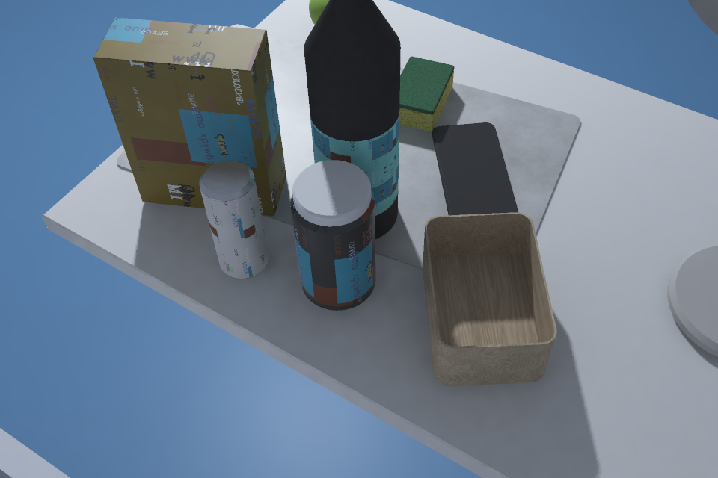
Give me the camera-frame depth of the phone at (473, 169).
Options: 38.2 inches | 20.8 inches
38.2 inches
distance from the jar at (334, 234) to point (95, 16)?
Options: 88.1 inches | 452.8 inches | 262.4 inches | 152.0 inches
88.1 inches
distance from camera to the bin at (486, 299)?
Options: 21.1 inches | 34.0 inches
34.0 inches
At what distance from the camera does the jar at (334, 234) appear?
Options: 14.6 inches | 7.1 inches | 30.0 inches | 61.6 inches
30.0 inches
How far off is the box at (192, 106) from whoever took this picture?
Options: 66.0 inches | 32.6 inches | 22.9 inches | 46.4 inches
32.6 inches
